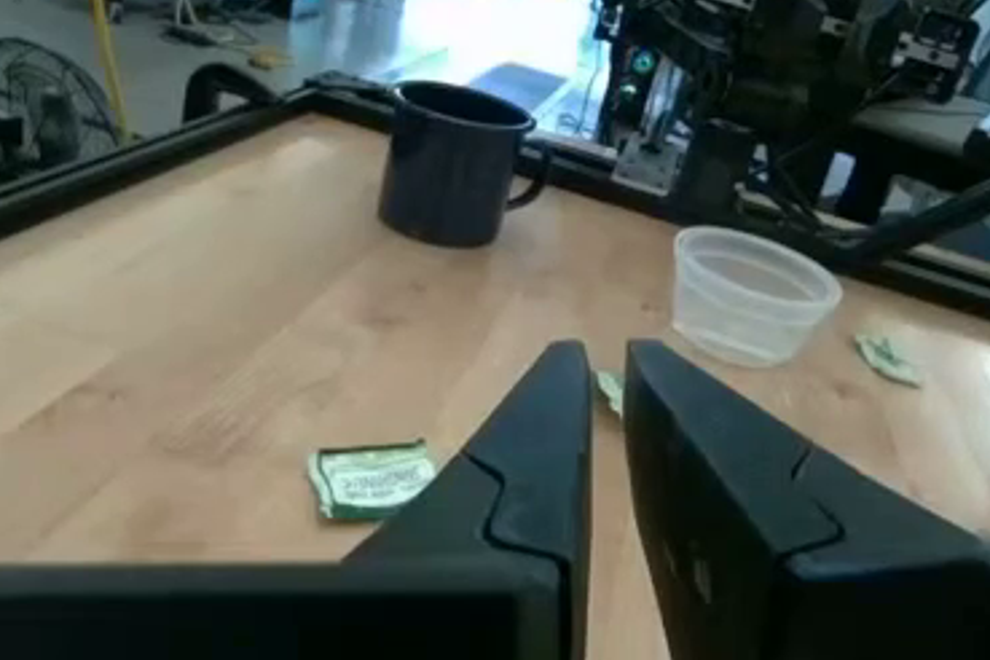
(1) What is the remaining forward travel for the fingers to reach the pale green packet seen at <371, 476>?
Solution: 20.1cm
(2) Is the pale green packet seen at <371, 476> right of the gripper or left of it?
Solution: left
